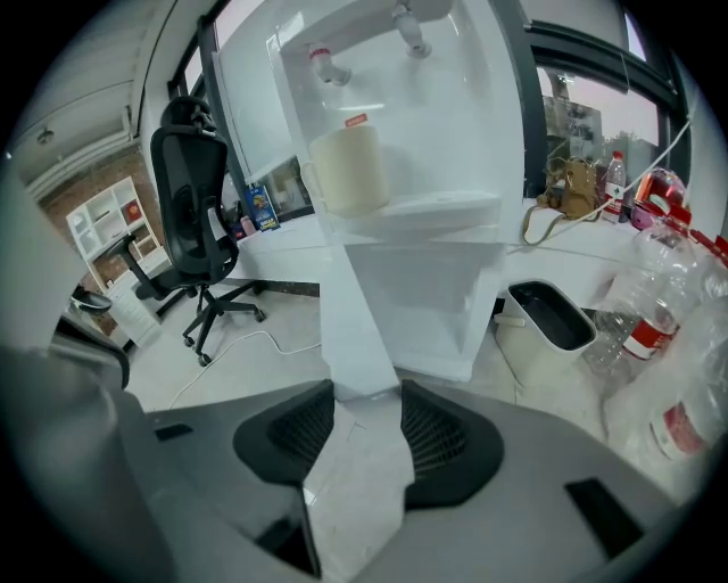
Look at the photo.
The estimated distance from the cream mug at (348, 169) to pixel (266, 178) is 1.29 metres.
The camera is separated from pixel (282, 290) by 1.05 metres.
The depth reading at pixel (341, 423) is 0.40 metres.
